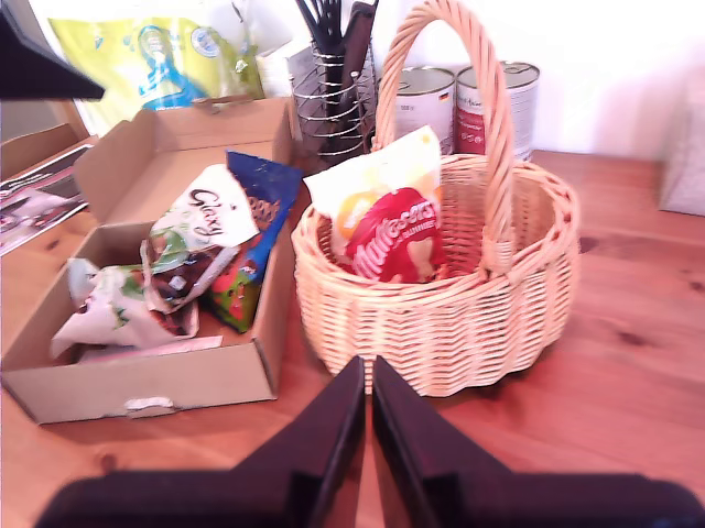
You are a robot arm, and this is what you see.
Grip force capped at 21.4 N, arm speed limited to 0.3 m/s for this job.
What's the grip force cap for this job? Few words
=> 21.4 N
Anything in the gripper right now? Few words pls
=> Nothing, it's empty
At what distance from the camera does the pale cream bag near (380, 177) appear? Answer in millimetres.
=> Around 368 millimetres.
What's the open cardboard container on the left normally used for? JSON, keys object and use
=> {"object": "cardboard box", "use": "storing or shipping items"}
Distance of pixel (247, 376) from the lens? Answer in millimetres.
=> Depth: 375 millimetres.
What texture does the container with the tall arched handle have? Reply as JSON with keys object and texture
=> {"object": "basket", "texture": "woven wicker"}
